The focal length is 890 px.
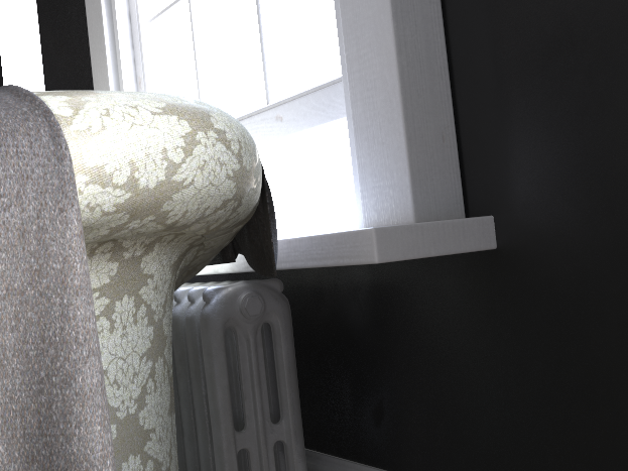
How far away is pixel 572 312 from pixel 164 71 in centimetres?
185

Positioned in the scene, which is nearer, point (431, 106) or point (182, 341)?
point (431, 106)

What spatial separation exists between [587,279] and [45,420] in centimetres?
102

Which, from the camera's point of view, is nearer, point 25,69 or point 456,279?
point 456,279

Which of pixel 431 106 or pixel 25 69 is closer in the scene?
pixel 431 106

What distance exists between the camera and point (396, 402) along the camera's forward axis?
2.13m

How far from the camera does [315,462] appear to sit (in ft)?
8.06

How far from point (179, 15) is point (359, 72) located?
3.92 feet

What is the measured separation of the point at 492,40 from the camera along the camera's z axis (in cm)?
176

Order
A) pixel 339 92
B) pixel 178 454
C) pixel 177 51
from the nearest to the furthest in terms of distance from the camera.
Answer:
pixel 339 92 → pixel 178 454 → pixel 177 51

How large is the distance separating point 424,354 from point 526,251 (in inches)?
16.1

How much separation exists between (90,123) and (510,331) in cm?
104

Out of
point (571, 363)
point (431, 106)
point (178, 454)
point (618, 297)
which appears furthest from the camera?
point (178, 454)

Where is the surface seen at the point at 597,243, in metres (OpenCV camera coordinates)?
(0.50, 0.01, 1.59)

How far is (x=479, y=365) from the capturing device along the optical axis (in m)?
1.88

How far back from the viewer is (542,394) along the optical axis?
1.73 m

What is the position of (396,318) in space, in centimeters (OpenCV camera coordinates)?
(19, 19, 211)

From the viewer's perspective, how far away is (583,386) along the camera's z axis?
64.9 inches

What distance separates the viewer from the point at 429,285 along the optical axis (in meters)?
1.99

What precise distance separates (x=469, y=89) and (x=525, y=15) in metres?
0.20

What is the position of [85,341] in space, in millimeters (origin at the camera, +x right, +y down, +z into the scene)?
(-255, 118, 989)

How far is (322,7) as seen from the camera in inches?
86.7

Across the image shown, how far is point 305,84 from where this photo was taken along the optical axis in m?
2.30
